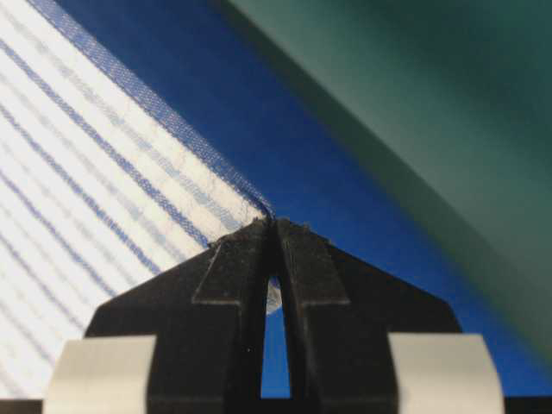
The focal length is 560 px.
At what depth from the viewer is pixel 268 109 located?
26.2 centimetres
